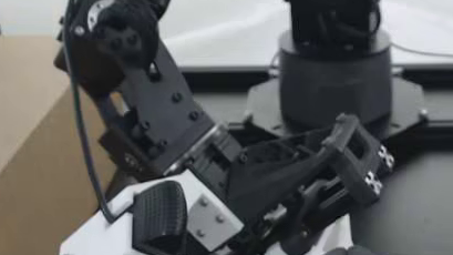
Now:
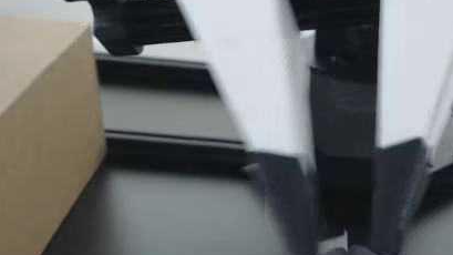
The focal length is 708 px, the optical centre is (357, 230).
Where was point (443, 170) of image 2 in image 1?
[409, 129]
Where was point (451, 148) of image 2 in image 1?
[415, 110]
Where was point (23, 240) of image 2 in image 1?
[78, 206]
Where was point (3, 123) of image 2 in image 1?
[58, 111]
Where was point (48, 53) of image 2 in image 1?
hidden
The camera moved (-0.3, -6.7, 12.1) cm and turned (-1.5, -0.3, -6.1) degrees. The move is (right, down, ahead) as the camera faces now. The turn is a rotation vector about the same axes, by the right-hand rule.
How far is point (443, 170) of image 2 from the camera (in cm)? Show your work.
Match in image 1: (409, 129)
Lens distortion: small
Without the rotation = (409, 129) rotated by (1.5, 0.3, 6.1) degrees = (424, 116)
Shift in y = 116 - 170 = -54 px
Pixels from centre = 116 - 230 = -114 px
Depth = (focal length * move down - pixels from centre * move ahead) / shift = (708 * (-6.7) - (-114) * 12.1) / (-54) = (-4743.6 - (-1379.4)) / (-54) = -3364.2 / (-54) = 62.3 cm
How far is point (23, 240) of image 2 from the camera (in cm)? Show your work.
Match in image 1: (78, 206)
Lens distortion: small
Without the rotation = (78, 206) rotated by (1.5, 0.3, 6.1) degrees = (87, 158)
Shift in y = 158 - 240 = -82 px
Pixels from centre = 158 - 230 = -72 px
Depth = (focal length * move down - pixels from centre * move ahead) / shift = (708 * (-6.7) - (-72) * 12.1) / (-82) = (-4743.6 - (-871.2)) / (-82) = -3872.4 / (-82) = 47.2 cm
